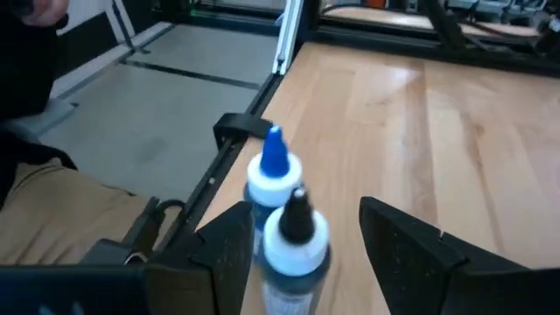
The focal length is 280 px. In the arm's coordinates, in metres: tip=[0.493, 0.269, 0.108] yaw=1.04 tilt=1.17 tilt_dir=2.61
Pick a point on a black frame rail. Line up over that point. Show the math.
Black frame rail: pixel (236, 131)
Where the gripper would land: (308, 206)
Offset right in the image ≈ -0.059 m
Offset up in the image ≈ 0.170 m
Image right, in the arm's axes = (cos(yaw), sin(yaw)) = (cos(1.04), sin(1.04)) = (0.506, 0.862)
Image up, in the arm's axes = (-sin(yaw), cos(yaw)) = (-0.862, 0.506)
Move = offset right × image right + offset up × image up = -0.059 × (0.506, 0.862) + 0.170 × (-0.862, 0.506) = (-0.176, 0.035) m
Target = tip + move = (0.493, 0.269) + (-0.176, 0.035) = (0.317, 0.304) m
Distance to move = √((-0.176)² + 0.035²) = 0.179 m
Lined up before moving (within 0.02 m)? 0.179 ≥ 0.02, so no
